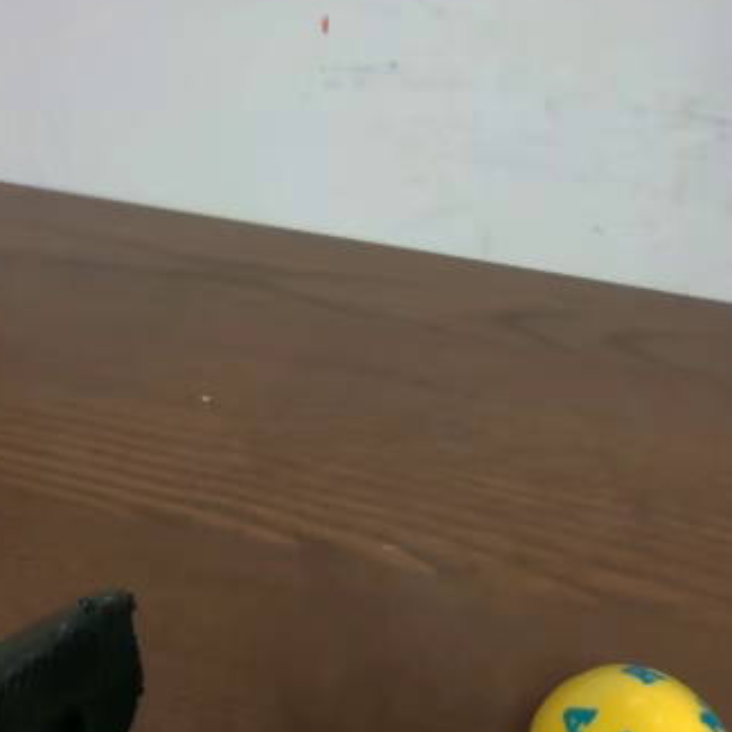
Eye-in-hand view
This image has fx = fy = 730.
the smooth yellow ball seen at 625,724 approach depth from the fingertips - 0.069 m
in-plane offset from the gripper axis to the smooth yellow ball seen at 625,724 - right by 0.042 m, down by 0.105 m
